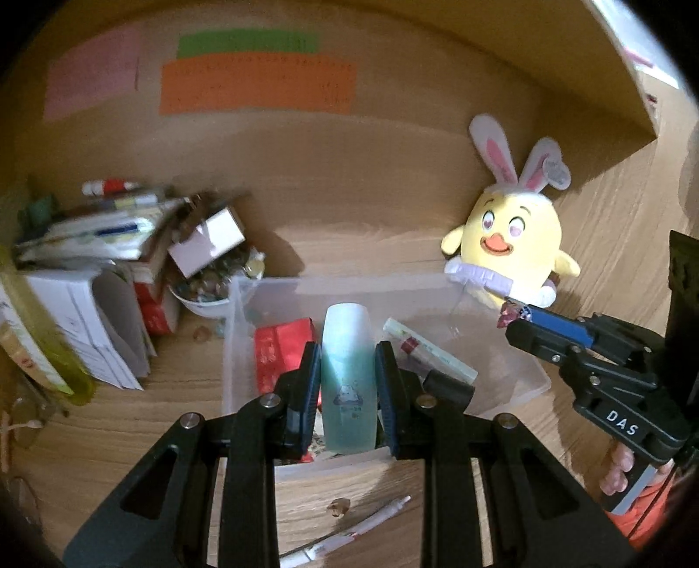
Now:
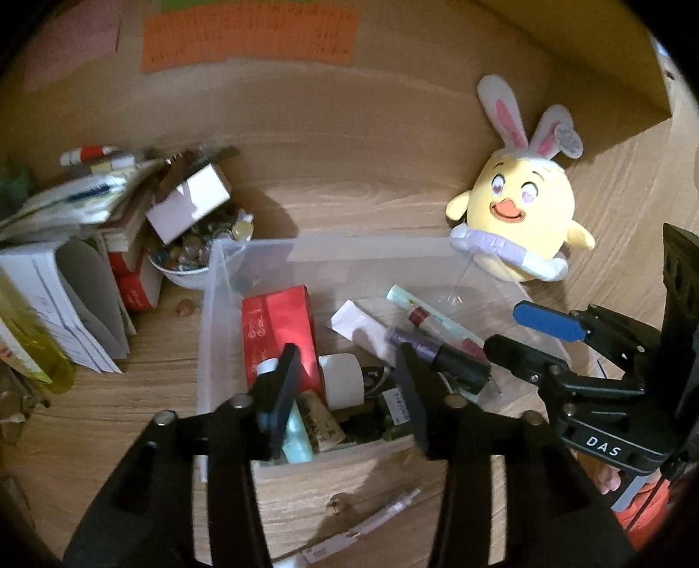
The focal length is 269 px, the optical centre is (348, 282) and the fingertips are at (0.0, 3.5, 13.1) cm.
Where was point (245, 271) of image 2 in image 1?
[257, 304]
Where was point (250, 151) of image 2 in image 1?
[261, 194]
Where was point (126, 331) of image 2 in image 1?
[147, 353]
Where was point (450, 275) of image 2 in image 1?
[444, 306]
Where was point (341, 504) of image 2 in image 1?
[340, 507]
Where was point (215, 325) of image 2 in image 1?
[234, 351]
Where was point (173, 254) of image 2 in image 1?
[193, 287]
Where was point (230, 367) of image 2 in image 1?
[245, 388]
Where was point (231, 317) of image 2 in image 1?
[245, 344]
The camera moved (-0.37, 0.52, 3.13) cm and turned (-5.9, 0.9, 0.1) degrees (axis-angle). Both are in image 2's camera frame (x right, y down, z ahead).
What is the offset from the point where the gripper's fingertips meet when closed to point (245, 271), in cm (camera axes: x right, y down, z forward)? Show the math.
In image 1: (257, 304)
Lens distortion: small
With the camera's turn undone = (257, 304) rotated by (5.9, -0.9, -0.1) degrees = (253, 276)
Shift in x = 253 - 245 = 8 px, too small to triangulate
Depth ≈ 20.8 cm
Right of the camera ≈ -8.5 cm
Down from the camera ≈ -0.9 cm
From the fingertips = (right, down, depth) - fingertips = (-8.5, -0.9, 20.8) - (0.0, 3.5, 13.1) = (-8.5, -4.4, 7.7) cm
Between the fingers? no
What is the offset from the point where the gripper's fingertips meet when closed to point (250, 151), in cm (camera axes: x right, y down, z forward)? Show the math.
In image 1: (261, 194)
Lens distortion: too large to triangulate
Depth ≈ 24.0 cm
Right of the camera ≈ -10.2 cm
Down from the camera ≈ -13.4 cm
From the fingertips = (right, down, depth) - fingertips = (-10.2, -13.4, 24.0) - (0.0, 3.5, 13.1) = (-10.2, -16.9, 10.9) cm
Between the fingers? no
